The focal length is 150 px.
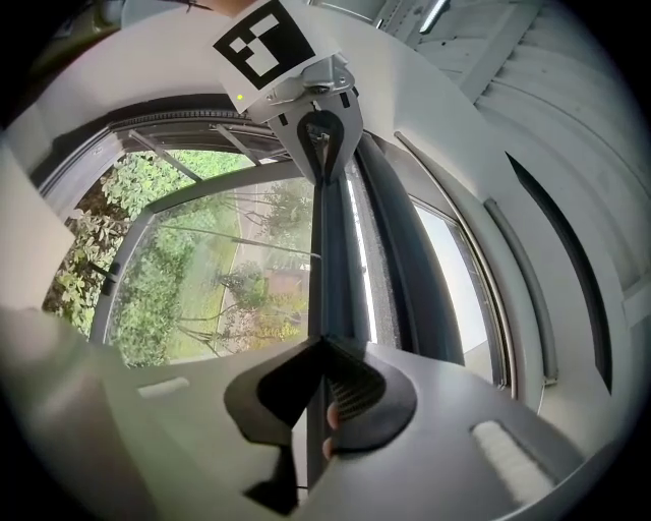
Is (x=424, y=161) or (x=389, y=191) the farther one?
(x=424, y=161)

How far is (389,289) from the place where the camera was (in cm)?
14.6

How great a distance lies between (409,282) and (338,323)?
77 mm

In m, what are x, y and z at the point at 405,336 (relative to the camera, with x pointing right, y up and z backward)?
(0.078, -0.072, -0.129)

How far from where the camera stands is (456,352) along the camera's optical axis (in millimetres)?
97

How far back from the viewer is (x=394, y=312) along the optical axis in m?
0.138

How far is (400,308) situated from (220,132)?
0.523 metres

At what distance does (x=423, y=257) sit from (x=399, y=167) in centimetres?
42.2

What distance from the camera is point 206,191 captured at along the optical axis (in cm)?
40.3

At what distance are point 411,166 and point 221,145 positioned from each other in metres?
0.565

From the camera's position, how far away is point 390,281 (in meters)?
0.149

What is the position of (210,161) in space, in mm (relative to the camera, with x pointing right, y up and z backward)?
(-862, 752, -903)

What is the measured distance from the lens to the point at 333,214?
0.162 metres

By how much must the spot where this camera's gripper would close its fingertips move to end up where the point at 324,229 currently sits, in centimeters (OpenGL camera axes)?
(0.8, 8.4, -4.8)

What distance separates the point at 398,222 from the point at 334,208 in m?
0.076

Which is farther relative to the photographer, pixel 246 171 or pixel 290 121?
pixel 246 171

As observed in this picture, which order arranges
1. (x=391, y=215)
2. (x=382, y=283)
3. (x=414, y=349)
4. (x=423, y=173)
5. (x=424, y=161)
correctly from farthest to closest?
(x=423, y=173) > (x=424, y=161) > (x=391, y=215) > (x=382, y=283) > (x=414, y=349)

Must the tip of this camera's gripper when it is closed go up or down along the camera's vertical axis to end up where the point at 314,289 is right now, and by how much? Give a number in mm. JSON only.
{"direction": "up", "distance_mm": 28}

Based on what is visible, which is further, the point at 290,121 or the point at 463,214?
the point at 463,214

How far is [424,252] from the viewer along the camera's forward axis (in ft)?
0.472

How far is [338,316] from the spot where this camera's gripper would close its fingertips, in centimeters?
2.5

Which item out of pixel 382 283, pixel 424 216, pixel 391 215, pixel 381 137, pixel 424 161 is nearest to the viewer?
pixel 382 283

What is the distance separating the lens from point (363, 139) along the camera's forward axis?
293mm

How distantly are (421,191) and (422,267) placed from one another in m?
0.514

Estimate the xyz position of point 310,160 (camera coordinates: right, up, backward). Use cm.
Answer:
(-1.5, 11.8, -16.5)

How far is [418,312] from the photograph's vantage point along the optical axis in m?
0.120

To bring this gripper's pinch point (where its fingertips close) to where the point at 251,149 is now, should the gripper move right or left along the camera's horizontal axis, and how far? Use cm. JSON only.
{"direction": "left", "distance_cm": 18.5}
